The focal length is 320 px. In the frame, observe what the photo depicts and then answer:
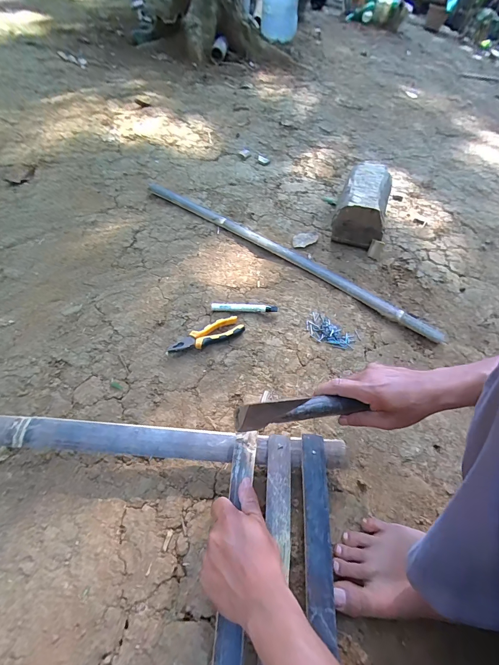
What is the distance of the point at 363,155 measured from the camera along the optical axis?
1.278 m

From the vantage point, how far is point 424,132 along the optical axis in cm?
148.6

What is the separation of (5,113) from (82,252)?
39.99 inches

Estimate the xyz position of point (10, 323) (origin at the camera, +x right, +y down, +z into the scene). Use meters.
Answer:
(-0.493, -0.019, 0.653)

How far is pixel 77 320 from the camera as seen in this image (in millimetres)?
665

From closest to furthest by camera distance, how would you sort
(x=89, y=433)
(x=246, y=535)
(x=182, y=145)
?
(x=246, y=535)
(x=89, y=433)
(x=182, y=145)

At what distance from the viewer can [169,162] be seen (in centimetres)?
113.6

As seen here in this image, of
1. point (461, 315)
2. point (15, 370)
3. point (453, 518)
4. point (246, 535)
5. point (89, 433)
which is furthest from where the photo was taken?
point (461, 315)

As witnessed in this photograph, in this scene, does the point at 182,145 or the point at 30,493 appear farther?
the point at 182,145

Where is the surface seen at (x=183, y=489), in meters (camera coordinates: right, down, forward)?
(-0.100, 0.237, 0.478)

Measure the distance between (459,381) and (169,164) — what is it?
1.122m

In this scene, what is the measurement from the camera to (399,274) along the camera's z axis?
0.806m

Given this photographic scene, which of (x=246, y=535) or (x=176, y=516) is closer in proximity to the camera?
(x=246, y=535)

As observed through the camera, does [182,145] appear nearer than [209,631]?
No

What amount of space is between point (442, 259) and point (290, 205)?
1.527ft

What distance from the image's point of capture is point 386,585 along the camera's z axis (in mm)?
387

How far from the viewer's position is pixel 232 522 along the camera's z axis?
370 millimetres

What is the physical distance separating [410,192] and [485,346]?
67.5 centimetres

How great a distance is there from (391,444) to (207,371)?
13.59 inches

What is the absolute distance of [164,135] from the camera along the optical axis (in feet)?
4.246

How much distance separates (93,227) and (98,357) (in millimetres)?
439

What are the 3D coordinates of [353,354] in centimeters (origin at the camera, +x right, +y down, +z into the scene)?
(21.8, 4.6, 66.2)

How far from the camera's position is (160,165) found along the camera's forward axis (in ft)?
3.655
